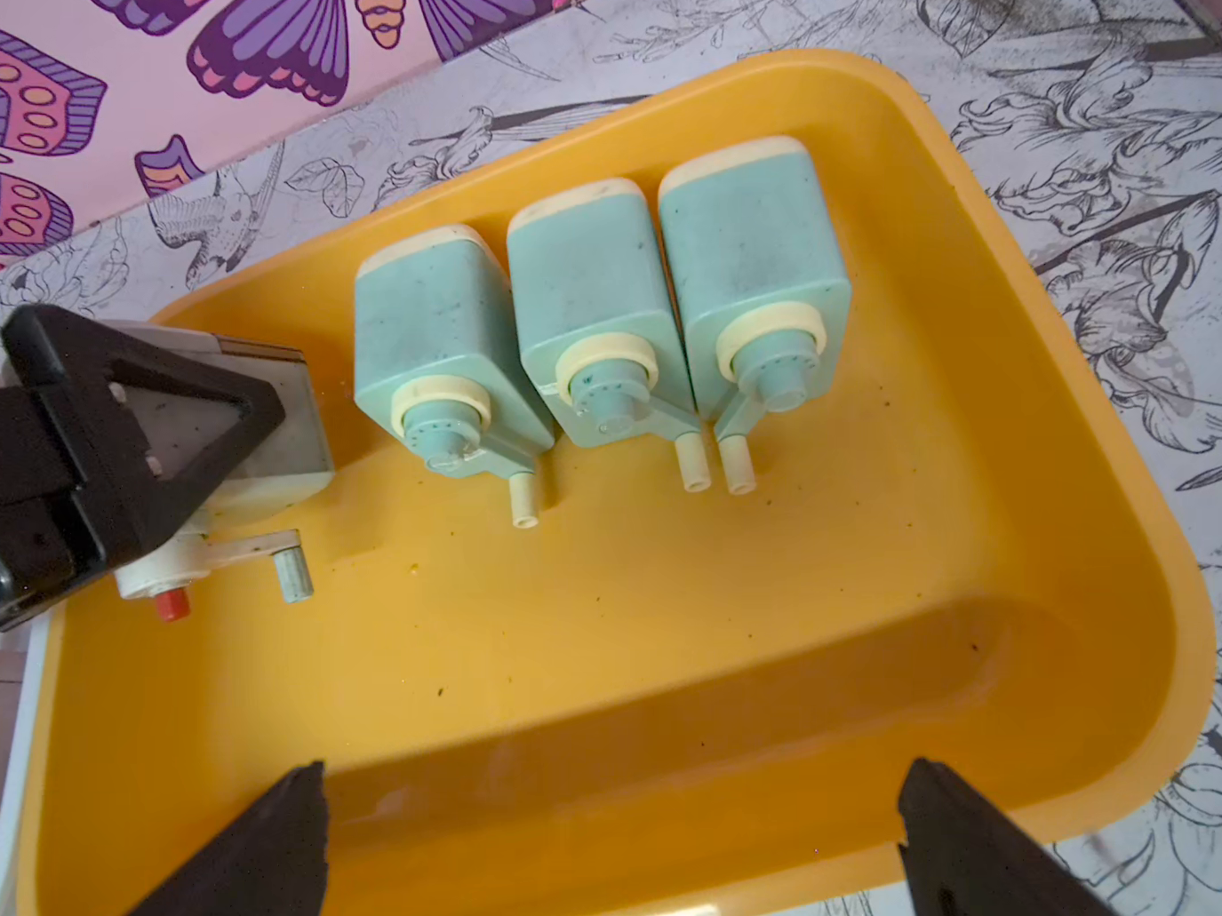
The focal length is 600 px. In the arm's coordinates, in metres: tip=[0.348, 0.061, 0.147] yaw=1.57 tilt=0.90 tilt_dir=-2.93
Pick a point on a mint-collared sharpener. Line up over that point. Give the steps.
Mint-collared sharpener: pixel (744, 214)
Where the gripper would land: (712, 768)
Error right in the picture: about 0.029 m
Error up in the picture: about 0.155 m
Picture right, in the arm's axes = (cos(yaw), sin(yaw)) = (cos(1.57), sin(1.57)) = (0.001, 1.000)
Picture up, in the arm's axes = (-sin(yaw), cos(yaw)) = (-1.000, 0.001)
Move = error right * picture right + error up * picture up = 0.029 * (0.001, 1.000) + 0.155 * (-1.000, 0.001) = (-0.155, 0.029) m
Target = tip + move = (0.348, 0.061) + (-0.155, 0.029) = (0.193, 0.090) m
Length of the move = sqrt((-0.155)^2 + 0.029^2) = 0.158 m
Lined up already (within 0.02 m)? 0.158 >= 0.02, so no
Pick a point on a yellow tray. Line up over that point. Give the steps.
Yellow tray: pixel (619, 747)
Where the gripper would land: (712, 768)
Error right in the picture: about -0.035 m
Error up in the picture: about 0.006 m
Picture right, in the arm's axes = (cos(yaw), sin(yaw)) = (cos(1.57), sin(1.57)) = (0.001, 1.000)
Picture up, in the arm's axes = (-sin(yaw), cos(yaw)) = (-1.000, 0.001)
Move = error right * picture right + error up * picture up = -0.035 * (0.001, 1.000) + 0.006 * (-1.000, 0.001) = (-0.006, -0.035) m
Target = tip + move = (0.348, 0.061) + (-0.006, -0.035) = (0.342, 0.026) m
Length of the move = sqrt((-0.006)^2 + (-0.035)^2) = 0.036 m
Lined up already (within 0.02 m)? 0.036 >= 0.02, so no
